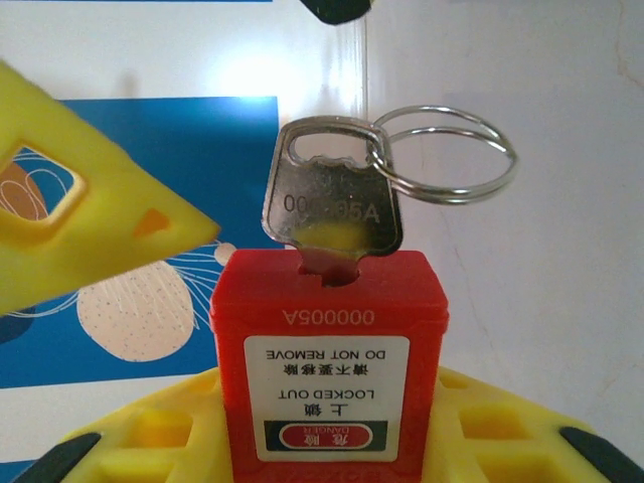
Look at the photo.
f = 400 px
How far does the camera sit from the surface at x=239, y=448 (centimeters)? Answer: approximately 7.4 cm
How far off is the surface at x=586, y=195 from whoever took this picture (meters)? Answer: approximately 0.162 m
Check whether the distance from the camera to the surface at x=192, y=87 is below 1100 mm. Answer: yes
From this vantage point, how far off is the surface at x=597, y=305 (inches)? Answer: approximately 6.3 in
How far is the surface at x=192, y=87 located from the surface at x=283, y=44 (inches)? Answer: approximately 5.5 in
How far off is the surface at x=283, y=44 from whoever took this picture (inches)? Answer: approximately 21.8 in
